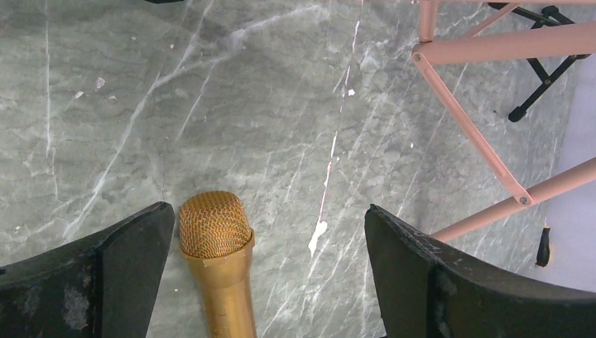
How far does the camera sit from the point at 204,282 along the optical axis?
0.222m

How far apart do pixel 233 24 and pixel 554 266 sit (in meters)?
0.803

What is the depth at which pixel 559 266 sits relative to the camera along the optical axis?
72.9 cm

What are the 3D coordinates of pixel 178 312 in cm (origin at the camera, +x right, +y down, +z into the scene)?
(-8.6, 10.3, 25.2)

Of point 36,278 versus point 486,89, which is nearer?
point 36,278

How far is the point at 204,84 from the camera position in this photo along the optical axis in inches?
9.35

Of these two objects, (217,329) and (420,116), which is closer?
(217,329)

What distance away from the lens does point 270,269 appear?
0.299 metres

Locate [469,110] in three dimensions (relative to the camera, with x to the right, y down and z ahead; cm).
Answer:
(21.7, -7.4, 46.0)

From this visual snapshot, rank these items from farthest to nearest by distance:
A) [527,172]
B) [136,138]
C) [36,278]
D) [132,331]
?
[527,172]
[136,138]
[132,331]
[36,278]

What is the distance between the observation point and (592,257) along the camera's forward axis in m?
0.693

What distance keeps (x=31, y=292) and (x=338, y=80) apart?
0.282 metres

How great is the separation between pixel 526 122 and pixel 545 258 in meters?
0.332

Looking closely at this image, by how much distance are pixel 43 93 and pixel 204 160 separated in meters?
0.101

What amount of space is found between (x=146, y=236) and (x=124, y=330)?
0.097ft

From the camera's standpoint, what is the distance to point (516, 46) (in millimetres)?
250

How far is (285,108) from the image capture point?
0.927 ft

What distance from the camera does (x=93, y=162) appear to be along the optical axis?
0.666ft

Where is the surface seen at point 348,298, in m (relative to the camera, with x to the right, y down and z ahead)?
(0.051, 0.133, 0.370)

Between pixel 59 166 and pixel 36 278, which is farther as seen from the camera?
pixel 59 166

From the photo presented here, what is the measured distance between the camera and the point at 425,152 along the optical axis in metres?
0.414

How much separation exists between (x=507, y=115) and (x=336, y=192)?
35.0 cm

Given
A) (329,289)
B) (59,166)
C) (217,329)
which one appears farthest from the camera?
(329,289)
